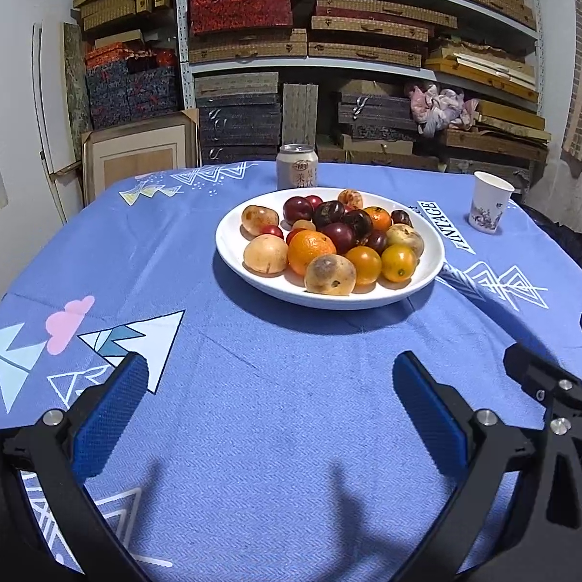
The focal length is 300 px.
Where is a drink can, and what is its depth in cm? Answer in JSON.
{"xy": [297, 159], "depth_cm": 41.3}
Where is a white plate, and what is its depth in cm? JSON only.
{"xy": [375, 299], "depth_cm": 22.3}
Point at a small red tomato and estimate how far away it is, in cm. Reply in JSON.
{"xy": [269, 227], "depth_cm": 33.6}
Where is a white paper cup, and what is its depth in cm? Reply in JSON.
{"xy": [493, 192], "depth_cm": 34.0}
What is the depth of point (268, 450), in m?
0.165
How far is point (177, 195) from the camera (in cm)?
51.0
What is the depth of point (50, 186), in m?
1.120
